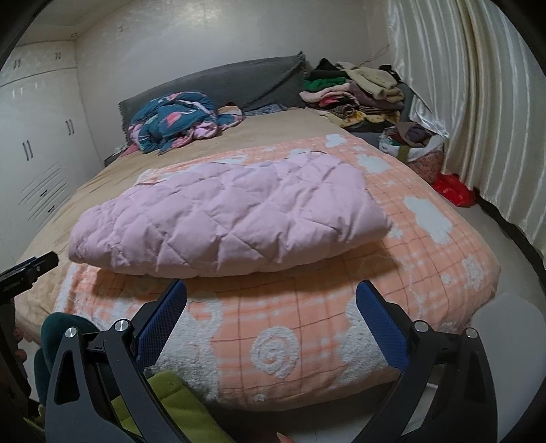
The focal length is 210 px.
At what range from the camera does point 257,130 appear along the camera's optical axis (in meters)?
1.21

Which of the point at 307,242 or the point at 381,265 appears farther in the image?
the point at 381,265

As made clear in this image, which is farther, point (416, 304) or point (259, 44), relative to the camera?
point (259, 44)

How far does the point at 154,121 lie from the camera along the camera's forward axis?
135.7cm

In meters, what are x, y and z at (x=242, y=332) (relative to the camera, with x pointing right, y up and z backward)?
(-0.039, -0.146, -0.251)

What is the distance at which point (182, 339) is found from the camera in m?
0.25

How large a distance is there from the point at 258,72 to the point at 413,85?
155.6cm

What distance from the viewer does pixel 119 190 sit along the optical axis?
807mm

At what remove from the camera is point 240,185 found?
0.34m

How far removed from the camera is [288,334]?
24.2 cm

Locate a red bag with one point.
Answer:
(453, 189)

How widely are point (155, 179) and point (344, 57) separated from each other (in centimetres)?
243.2

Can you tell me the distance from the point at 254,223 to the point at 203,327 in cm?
16.6

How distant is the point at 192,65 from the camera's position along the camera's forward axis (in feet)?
5.83

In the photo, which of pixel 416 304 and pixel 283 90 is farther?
pixel 283 90

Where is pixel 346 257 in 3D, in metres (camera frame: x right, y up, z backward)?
(0.116, -0.053, -0.309)

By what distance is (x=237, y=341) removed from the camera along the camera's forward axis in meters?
0.24

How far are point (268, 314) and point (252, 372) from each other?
86 millimetres
